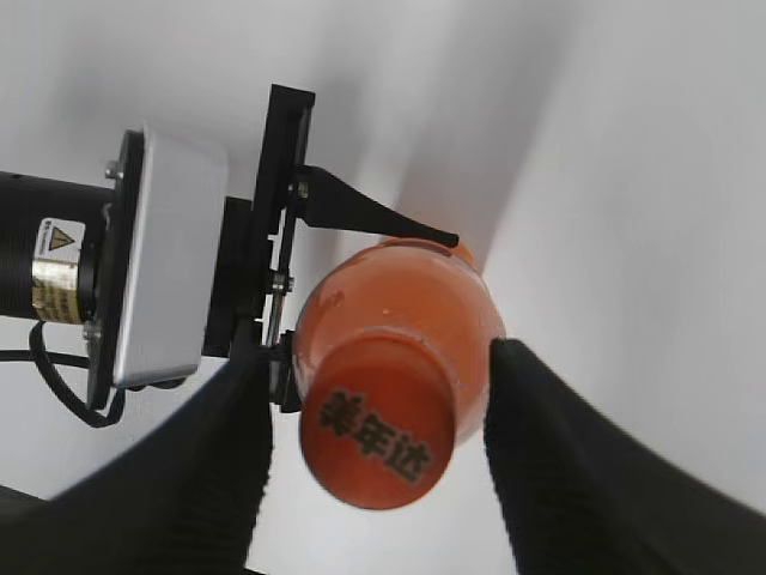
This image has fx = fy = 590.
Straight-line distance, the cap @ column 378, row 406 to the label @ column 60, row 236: 15.3 centimeters.
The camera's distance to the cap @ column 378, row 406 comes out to 10.7 centimeters.
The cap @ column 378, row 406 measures 2.9 centimeters across.
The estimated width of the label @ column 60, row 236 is 1.5 centimeters.
